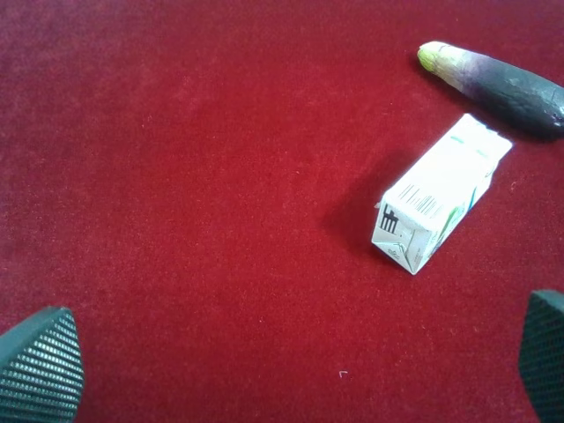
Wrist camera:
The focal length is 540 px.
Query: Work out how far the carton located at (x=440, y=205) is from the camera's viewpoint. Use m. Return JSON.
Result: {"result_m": 0.357}
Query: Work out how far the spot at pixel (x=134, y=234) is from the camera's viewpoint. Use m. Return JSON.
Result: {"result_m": 0.410}
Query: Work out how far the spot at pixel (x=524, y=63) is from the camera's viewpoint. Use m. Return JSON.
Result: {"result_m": 0.530}
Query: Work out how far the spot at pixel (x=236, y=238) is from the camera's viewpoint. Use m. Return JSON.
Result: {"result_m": 0.410}
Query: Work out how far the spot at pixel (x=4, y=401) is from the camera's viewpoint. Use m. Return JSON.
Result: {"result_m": 0.092}
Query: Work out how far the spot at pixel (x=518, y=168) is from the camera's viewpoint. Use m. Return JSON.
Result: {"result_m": 0.456}
